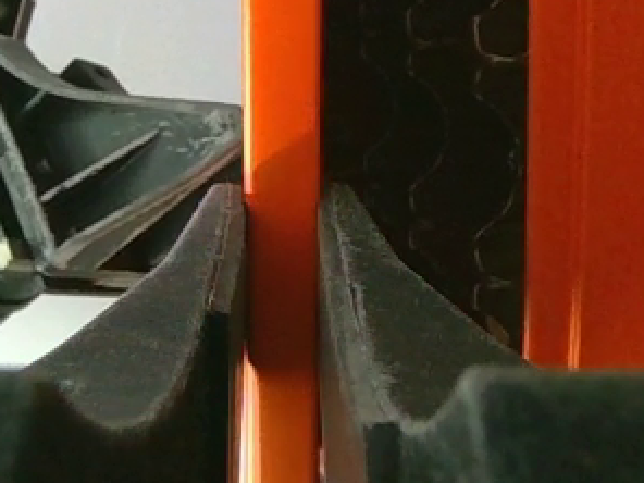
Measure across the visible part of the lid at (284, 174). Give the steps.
True span ~ 1.0 cm
Endpoints: (244, 174), (318, 175)
Span in the image = sqrt((318 - 244)**2 + (175 - 174)**2) = 74 px
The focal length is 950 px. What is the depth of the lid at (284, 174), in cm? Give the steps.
Distance = focal length * true span / span in the image = 950 * 1.0 / 74 = 12.8 cm
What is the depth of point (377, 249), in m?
0.11
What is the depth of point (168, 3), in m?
0.64
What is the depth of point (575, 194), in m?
0.14
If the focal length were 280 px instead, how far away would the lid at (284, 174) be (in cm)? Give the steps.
Distance = focal length * true span / span in the image = 280 * 1.0 / 74 = 3.8 cm
